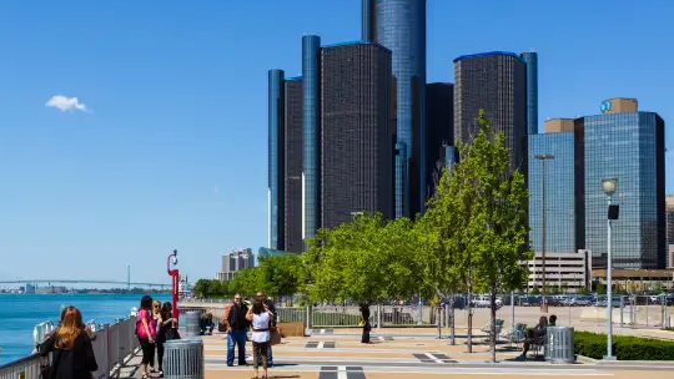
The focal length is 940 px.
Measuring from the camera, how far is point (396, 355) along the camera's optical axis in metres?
27.4

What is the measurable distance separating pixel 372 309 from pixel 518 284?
90.8 feet

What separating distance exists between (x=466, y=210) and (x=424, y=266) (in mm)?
16075

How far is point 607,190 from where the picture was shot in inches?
1045

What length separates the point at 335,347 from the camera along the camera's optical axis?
31018 mm

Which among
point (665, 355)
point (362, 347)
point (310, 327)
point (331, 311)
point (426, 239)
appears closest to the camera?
point (665, 355)

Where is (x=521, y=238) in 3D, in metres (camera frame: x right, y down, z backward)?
(5.20, 1.40, -26.67)

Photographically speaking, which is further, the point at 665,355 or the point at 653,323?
the point at 653,323

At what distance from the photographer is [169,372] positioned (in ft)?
48.2

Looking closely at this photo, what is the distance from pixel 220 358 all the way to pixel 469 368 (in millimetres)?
6976

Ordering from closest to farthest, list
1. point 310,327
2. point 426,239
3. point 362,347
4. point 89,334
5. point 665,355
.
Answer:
point 89,334 → point 665,355 → point 362,347 → point 426,239 → point 310,327

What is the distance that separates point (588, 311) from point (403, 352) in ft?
130

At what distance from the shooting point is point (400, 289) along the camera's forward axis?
183 feet

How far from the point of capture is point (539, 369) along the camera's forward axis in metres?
22.8

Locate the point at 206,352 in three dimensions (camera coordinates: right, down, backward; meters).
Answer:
(-3.93, 4.91, -28.15)

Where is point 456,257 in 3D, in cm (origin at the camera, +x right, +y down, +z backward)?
(352, 201, -2782)

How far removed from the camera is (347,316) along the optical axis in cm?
6085

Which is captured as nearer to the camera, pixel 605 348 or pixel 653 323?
pixel 605 348

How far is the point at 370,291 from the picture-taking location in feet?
180

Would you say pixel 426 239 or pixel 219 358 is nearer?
pixel 219 358

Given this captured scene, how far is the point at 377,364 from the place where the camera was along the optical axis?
2364 centimetres

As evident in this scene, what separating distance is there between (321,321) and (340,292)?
353cm

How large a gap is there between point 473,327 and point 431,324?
381cm
